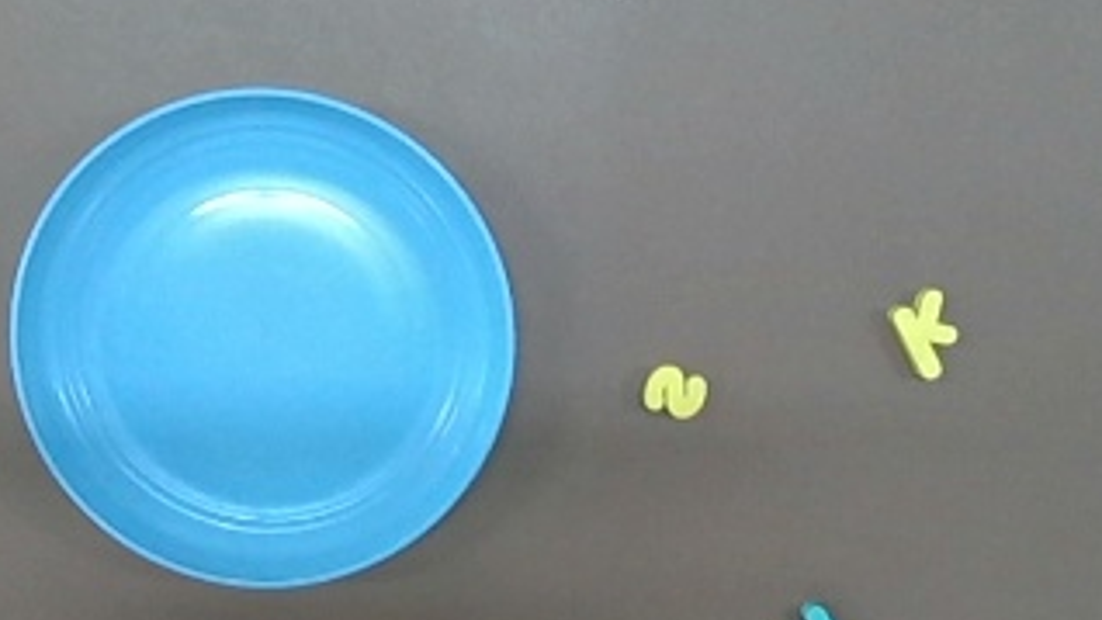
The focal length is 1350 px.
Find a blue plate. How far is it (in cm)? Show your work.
Position in the image: (268, 341)
Edges: (8, 339), (514, 339)
Size in the image = 514 − 8 = 506 px
True size ≈ 19.9 cm
Depth = focal length × true size ÷ size in the image = 1350 × 19.9 ÷ 506 = 53.1 cm
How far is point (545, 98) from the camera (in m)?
0.534
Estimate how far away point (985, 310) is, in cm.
55.1
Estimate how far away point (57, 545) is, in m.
0.569
